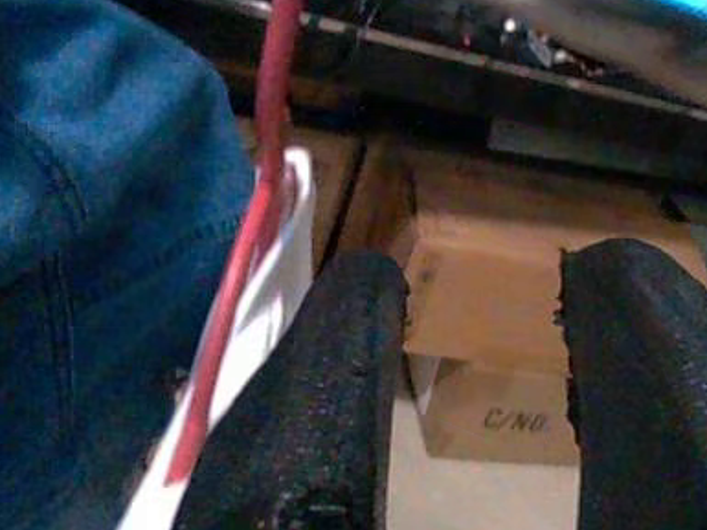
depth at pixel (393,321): 0.08 meters.
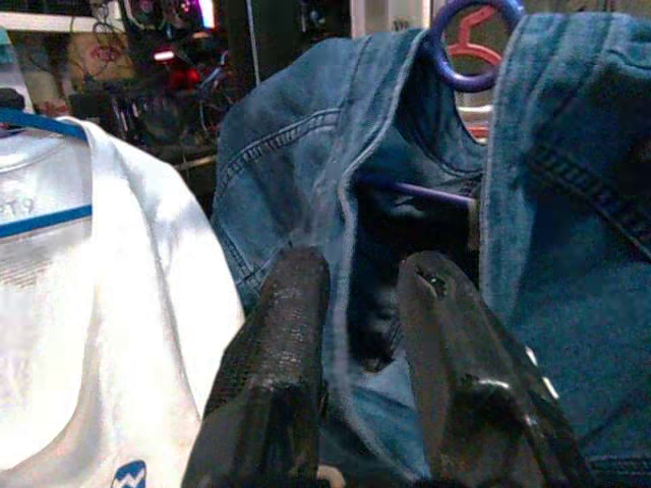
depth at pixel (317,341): 0.07 meters.
